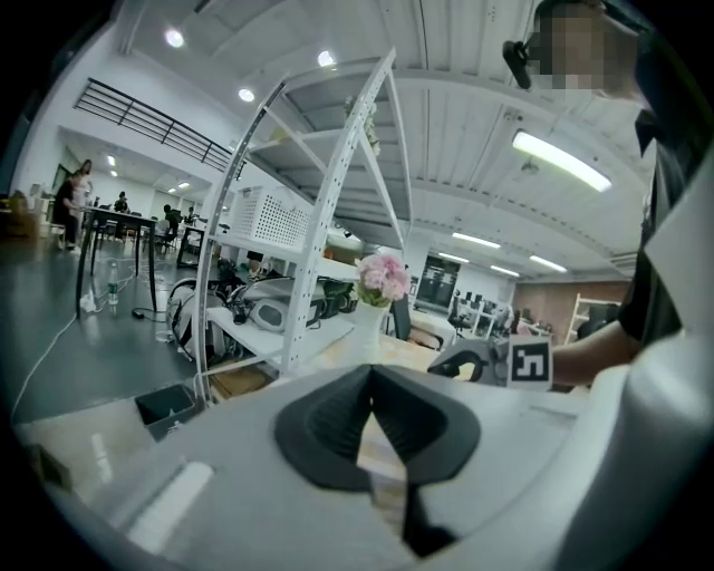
Question: Where along the depth axis is the spot at pixel (424, 334), counting from the camera?
Options: 1.51 m | 2.26 m
Answer: 1.51 m

Question: Where along the depth axis is the spot at pixel (431, 303), counting from the camera?
Options: 7.70 m | 4.36 m
Answer: 4.36 m

Question: Where along the depth axis is the spot at pixel (423, 154), counting from the camera?
Options: 0.89 m | 1.35 m | 2.06 m | 3.14 m
Answer: 2.06 m

Question: Where along the depth axis is the spot at pixel (455, 174), counting from the camera?
Options: 4.18 m | 2.25 m | 7.78 m
Answer: 2.25 m

Question: Where along the depth axis is the spot at pixel (492, 301), counting from the camera?
Options: 3.91 m | 5.90 m
Answer: 3.91 m

Question: Where along the depth axis is the spot at pixel (443, 135), counting from the camera?
Options: 1.59 m | 0.73 m
Answer: 1.59 m

Question: Tell me how far into the scene the spot at pixel (461, 280) sits, measured from the camera.
Options: 2.16 m | 7.96 m | 4.15 m
Answer: 4.15 m

